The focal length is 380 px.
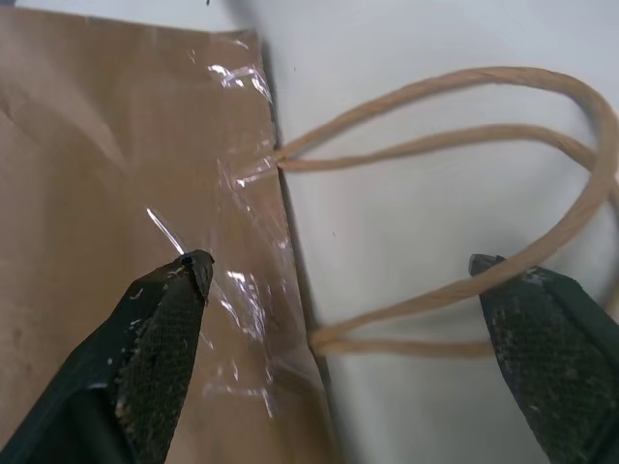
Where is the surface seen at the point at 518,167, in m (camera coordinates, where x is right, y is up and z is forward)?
(0.053, 0.017, 0.097)

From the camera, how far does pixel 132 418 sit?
2.41 inches

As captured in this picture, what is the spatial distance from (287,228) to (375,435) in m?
0.07

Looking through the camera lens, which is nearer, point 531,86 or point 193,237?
point 531,86

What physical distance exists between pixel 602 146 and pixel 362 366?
0.267 ft

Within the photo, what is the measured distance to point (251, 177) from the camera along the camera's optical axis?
139 mm

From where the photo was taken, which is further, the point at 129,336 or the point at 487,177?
the point at 487,177

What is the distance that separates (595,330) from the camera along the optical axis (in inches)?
2.41

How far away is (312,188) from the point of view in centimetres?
13.3

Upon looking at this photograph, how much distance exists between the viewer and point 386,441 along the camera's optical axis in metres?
0.10

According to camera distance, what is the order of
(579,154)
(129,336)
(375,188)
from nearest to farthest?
(129,336) → (579,154) → (375,188)

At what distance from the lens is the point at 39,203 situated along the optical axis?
0.12 m

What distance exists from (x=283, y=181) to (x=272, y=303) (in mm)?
44

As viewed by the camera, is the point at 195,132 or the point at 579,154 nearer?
the point at 579,154

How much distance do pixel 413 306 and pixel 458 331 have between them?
13 millimetres

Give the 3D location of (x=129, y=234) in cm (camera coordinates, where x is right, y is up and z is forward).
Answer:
(-6.0, 0.0, 12.7)

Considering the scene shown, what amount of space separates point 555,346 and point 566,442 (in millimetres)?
17

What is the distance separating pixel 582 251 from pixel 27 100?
0.569ft

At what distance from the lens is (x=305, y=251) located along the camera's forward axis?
12.9 cm

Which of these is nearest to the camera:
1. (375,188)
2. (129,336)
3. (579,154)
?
(129,336)

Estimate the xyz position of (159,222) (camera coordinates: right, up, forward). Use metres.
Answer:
(-0.052, 0.004, 0.132)

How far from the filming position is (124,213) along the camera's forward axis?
12.9 centimetres

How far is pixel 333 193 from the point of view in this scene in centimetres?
12.8
